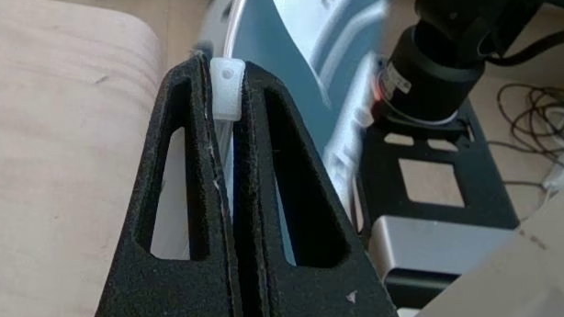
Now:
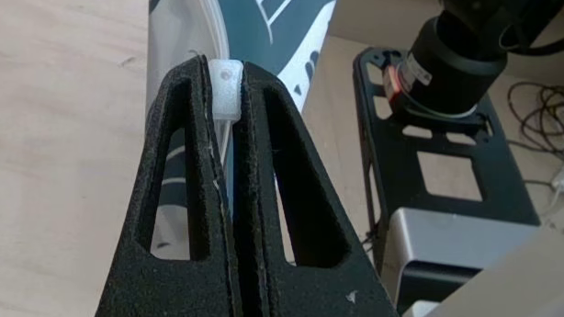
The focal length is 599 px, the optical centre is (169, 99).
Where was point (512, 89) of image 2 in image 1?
[501, 91]
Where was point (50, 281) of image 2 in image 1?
[21, 302]
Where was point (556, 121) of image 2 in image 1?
[545, 122]
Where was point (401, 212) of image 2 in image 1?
[383, 220]
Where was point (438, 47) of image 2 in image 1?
[416, 56]
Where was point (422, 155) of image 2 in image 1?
[403, 163]
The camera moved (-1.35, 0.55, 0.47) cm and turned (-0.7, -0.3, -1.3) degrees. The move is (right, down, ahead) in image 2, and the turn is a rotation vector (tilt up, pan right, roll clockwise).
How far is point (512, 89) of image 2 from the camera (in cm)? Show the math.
In image 1: (501, 91)
Lens distortion: small
Corrected for the turn = (501, 91) rotated by (0.7, 0.3, 1.3) degrees = (505, 91)
Shift in x = 505 - 512 = -7 px, too small to triangulate
Depth by eye ≈ 160.5 cm
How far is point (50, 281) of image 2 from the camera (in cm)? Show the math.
In image 1: (21, 302)
Lens distortion: small
Corrected for the turn = (21, 302) rotated by (0.7, 0.3, 1.3) degrees = (20, 290)
Shift in x = 20 - 50 = -30 px
Pixels from centre = 20 - 169 = -149 px
Depth = (focal length · move right - pixels from centre · move ahead) / shift = (599 · (-1.35) - (-149) · 0.47) / (-30) = (-808.65 - (-70.03)) / (-30) = -738.62 / (-30) = 24.6 cm
